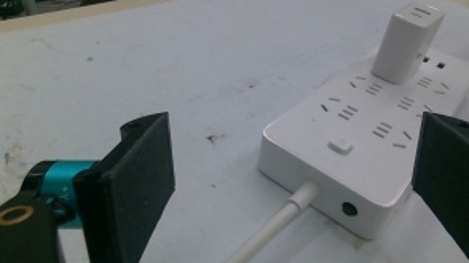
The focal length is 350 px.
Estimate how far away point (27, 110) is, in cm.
25.1
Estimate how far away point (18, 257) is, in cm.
5.1
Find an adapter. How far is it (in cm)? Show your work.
Position in the image: (405, 42)
Opposite edges: (386, 80), (424, 5)
Span in the image = sqrt((424 - 386)^2 + (80 - 5)^2) = 84 px
Physical span: about 6.1 cm
Distance = focal length * physical span / span in the image = 350 * 6.1 / 84 = 25.4 cm
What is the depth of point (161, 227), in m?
0.187
